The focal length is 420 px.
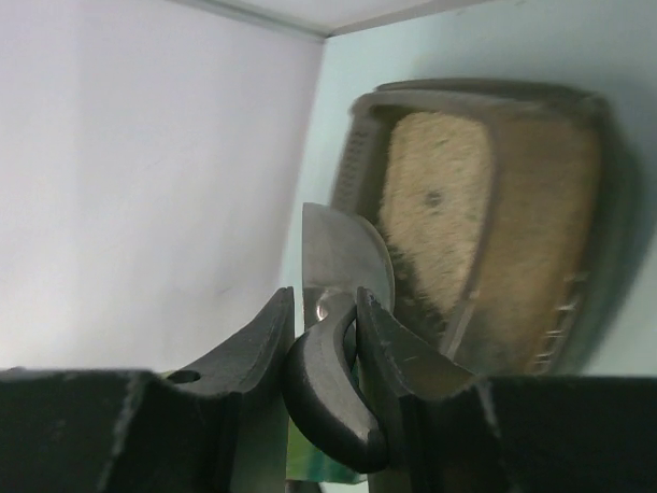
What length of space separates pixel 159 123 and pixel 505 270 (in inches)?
31.19

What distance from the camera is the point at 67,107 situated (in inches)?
30.67

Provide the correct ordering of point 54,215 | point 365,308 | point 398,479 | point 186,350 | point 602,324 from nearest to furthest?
point 398,479 → point 365,308 → point 602,324 → point 54,215 → point 186,350

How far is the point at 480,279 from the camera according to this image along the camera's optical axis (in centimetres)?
23.9

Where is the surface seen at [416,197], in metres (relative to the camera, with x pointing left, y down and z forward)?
(-0.103, -0.057, 0.490)

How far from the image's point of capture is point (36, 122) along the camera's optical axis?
0.771m

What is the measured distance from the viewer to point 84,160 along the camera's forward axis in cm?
82.1

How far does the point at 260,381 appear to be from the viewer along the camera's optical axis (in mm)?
72

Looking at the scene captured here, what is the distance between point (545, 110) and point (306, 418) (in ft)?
0.751

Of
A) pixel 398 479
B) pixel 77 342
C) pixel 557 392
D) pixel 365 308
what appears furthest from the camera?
pixel 77 342

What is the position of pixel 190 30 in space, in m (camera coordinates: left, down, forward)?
(0.263, -0.412, 0.800)

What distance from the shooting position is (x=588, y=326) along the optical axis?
260 mm

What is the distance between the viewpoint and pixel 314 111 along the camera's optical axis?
2.867 feet

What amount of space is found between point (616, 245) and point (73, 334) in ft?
3.383

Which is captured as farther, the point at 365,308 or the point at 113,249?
the point at 113,249

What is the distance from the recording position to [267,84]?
88.2 cm

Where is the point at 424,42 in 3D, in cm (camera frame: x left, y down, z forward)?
(-11.8, -25.2, 51.8)

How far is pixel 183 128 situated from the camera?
0.859 meters

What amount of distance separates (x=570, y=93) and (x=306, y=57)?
0.735 metres

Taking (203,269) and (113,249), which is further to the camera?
(203,269)

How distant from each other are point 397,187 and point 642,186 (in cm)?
28.9

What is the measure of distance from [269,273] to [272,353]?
96.6 centimetres
